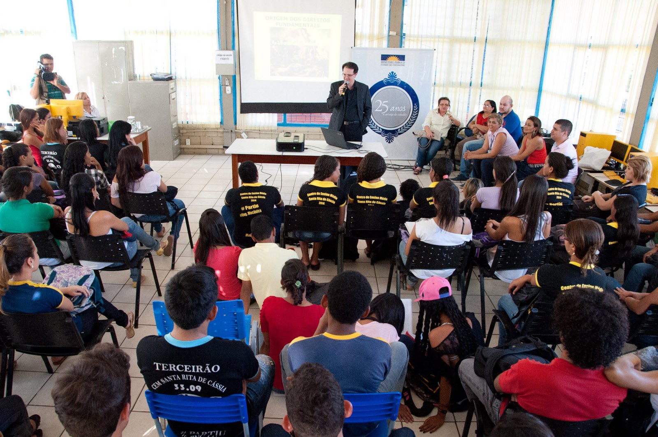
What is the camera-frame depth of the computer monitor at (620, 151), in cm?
523.0
